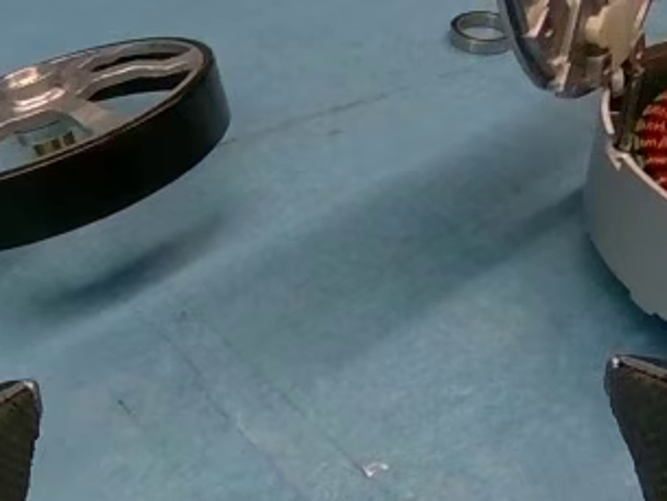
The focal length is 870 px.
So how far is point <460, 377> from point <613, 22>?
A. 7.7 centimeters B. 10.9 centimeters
A. 7.7 centimeters
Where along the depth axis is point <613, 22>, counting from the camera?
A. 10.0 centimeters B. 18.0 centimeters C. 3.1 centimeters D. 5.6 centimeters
B. 18.0 centimeters
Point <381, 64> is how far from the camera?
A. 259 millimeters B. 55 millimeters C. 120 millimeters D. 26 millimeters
A. 259 millimeters
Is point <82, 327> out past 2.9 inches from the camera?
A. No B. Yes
B. Yes
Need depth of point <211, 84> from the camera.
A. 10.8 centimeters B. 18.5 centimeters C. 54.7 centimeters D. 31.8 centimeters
B. 18.5 centimeters
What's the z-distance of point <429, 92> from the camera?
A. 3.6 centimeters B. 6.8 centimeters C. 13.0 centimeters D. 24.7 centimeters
D. 24.7 centimeters
